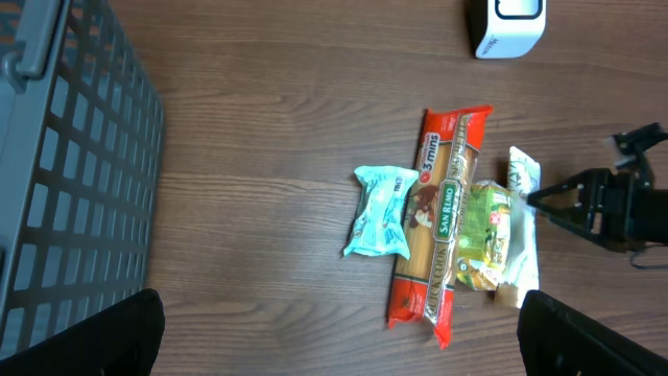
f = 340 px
vertical distance from gripper axis to the grey basket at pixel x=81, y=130 (gripper frame)? [mm] Number only. Count down as positive.
Answer:
-5
How far forward until the jaws are level with the grey basket? [mm] Number only.
Answer:
161
Where is the grey basket left-right relative to the gripper fingers, and how far? [mm] Number only. Count right as positive.
Answer:
-180
